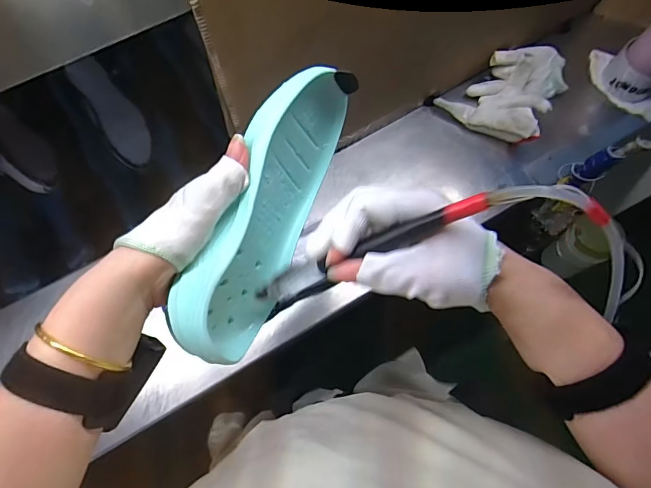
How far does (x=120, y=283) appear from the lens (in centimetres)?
26.7

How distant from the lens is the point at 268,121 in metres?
0.299

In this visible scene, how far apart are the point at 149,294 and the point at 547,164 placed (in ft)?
2.018

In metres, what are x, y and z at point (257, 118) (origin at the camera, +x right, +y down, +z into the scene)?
(-0.047, -0.087, 0.302)

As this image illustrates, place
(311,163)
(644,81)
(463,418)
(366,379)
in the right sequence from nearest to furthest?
(463,418) < (311,163) < (644,81) < (366,379)

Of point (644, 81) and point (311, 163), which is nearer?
point (311, 163)

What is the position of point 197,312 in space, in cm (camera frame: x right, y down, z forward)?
(-8.2, 4.4, 28.1)

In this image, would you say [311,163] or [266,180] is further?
[311,163]

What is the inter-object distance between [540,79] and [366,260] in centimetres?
58.4

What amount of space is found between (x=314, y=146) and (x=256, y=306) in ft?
0.450

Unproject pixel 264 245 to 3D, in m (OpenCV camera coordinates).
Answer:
(-0.047, 0.001, 0.335)

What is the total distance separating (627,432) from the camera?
0.894 feet

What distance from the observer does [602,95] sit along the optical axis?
27.62 inches

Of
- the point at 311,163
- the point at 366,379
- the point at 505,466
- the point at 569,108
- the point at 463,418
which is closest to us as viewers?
the point at 505,466

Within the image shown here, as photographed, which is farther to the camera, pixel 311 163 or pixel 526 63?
pixel 526 63

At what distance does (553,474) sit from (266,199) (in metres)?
0.245

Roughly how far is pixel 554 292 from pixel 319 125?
0.685ft

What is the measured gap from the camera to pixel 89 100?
2.200 feet

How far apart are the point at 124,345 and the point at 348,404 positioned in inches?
6.83

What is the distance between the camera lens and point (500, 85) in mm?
686

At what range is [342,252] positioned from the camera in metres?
0.282

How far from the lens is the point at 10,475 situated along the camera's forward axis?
23.6 cm

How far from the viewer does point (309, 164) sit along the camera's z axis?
1.192ft
